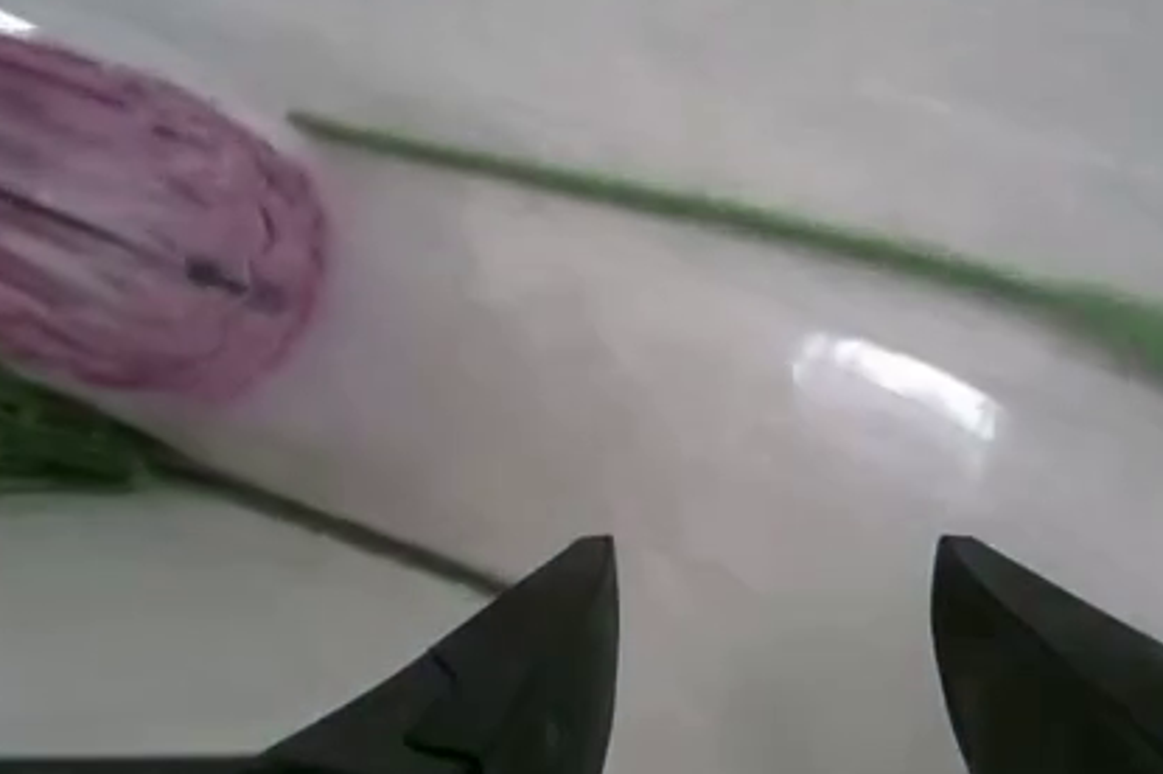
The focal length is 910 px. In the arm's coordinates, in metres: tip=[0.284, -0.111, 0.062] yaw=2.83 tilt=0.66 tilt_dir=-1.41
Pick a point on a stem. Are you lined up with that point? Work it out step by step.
Stem: pixel (180, 466)
Going straight down, the gripper lands at: (861, 596)
Gap right in the picture: about -0.160 m
Gap up in the picture: about 0.030 m
Picture right, in the arm's axes = (cos(yaw), sin(yaw)) = (cos(2.83), sin(2.83)) = (-0.952, 0.307)
Picture up, in the arm's axes = (-sin(yaw), cos(yaw)) = (-0.307, -0.952)
Move = gap right * picture right + gap up * picture up = -0.160 * (-0.952, 0.307) + 0.030 * (-0.307, -0.952) = (0.143, -0.078) m
Goal = tip + move = (0.284, -0.111) + (0.143, -0.078) = (0.427, -0.189) m
Length of the move = sqrt(0.143^2 + (-0.078)^2) = 0.163 m
Lined up (within 0.02 m)? 0.163 >= 0.02, so no
